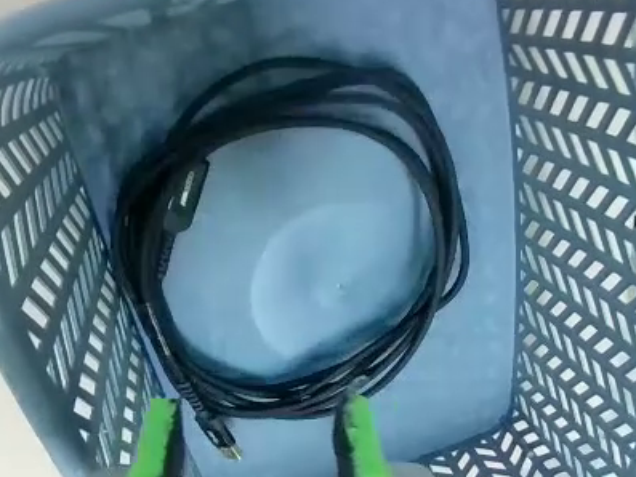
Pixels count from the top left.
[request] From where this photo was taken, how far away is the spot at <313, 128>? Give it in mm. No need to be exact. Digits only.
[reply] 249
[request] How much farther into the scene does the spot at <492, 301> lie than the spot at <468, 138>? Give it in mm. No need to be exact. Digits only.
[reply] 43
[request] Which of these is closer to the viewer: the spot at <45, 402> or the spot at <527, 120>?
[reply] spot at <45, 402>
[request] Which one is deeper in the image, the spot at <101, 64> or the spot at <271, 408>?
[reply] spot at <271, 408>
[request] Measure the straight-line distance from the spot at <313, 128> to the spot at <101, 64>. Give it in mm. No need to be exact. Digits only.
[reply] 93
